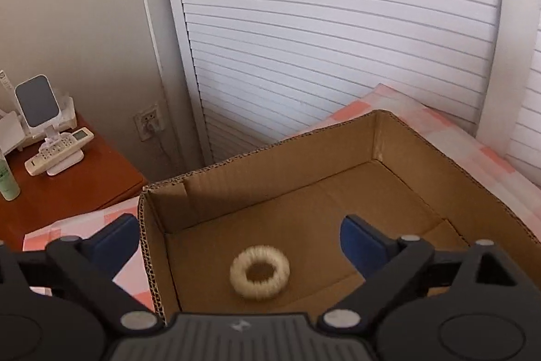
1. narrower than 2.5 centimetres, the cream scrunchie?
No
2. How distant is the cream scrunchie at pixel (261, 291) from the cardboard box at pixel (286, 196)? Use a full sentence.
The distance separating the cardboard box at pixel (286, 196) and the cream scrunchie at pixel (261, 291) is roughly 11.3 centimetres.
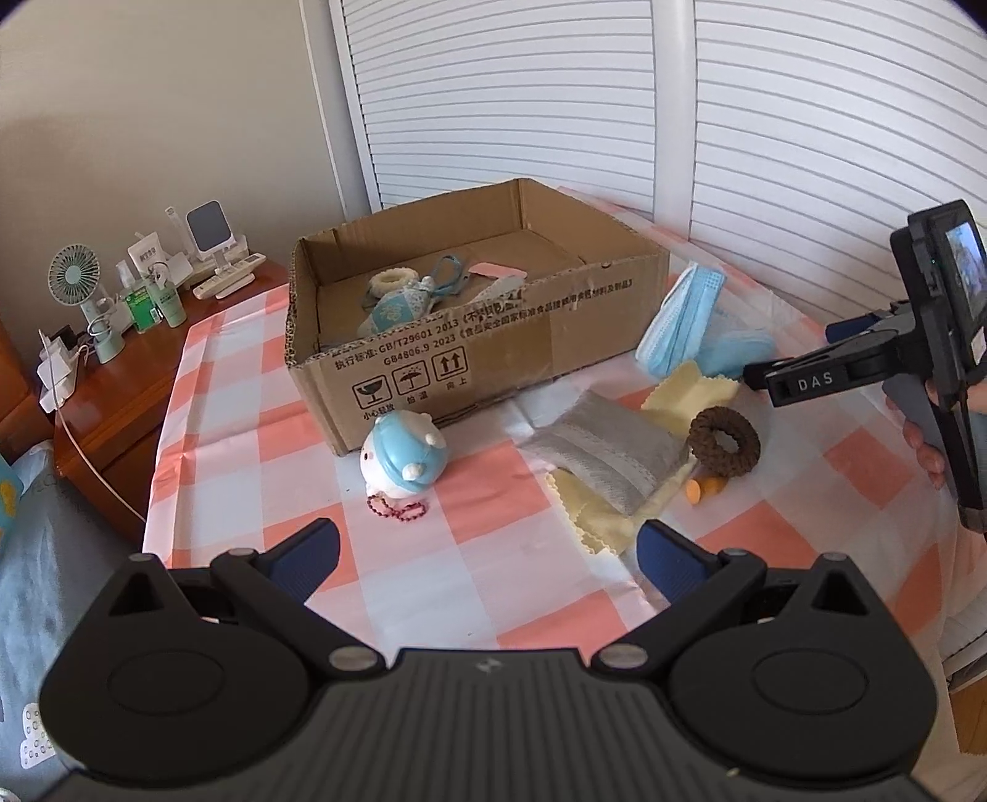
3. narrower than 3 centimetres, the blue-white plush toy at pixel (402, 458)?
No
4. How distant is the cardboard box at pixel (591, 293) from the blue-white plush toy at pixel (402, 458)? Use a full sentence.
The distance separating the blue-white plush toy at pixel (402, 458) and the cardboard box at pixel (591, 293) is roughly 15.2 centimetres.
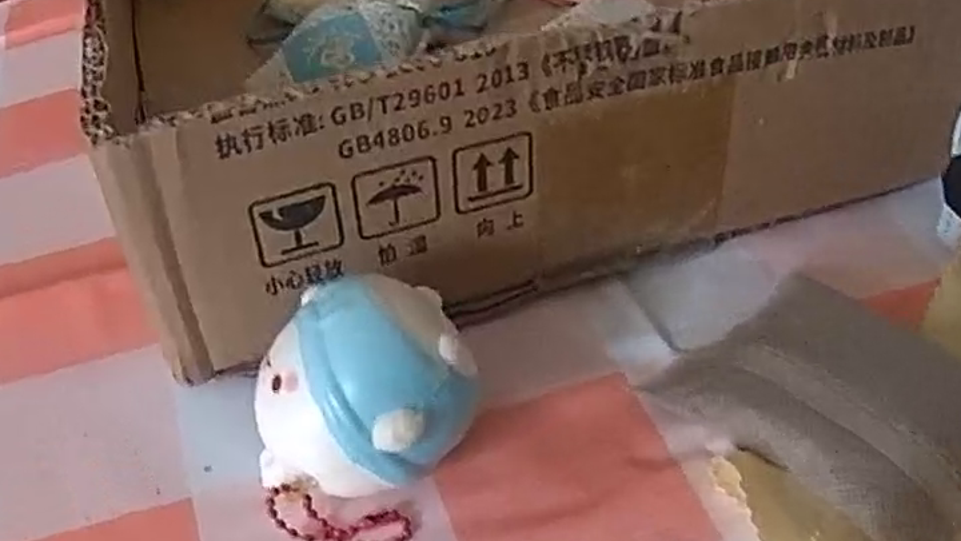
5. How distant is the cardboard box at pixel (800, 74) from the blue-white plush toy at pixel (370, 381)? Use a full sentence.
The distance separating the blue-white plush toy at pixel (370, 381) and the cardboard box at pixel (800, 74) is roughly 14.3 centimetres.
